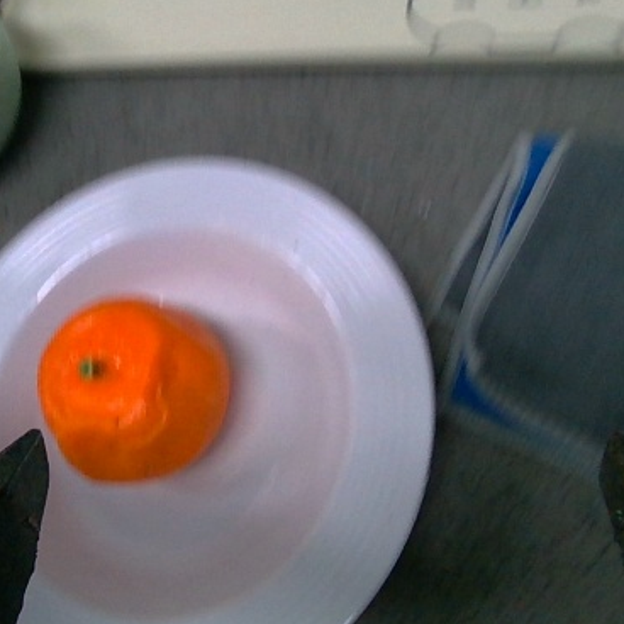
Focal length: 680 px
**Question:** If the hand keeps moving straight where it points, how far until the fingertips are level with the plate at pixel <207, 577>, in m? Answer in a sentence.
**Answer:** Along the tool axis, the plate at pixel <207, 577> sits beyond the tool tip by 0.090 m.

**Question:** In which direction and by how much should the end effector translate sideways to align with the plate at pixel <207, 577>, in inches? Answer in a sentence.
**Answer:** Compared with the fingertips, the plate at pixel <207, 577> sits off to the side by 1.0 in left.

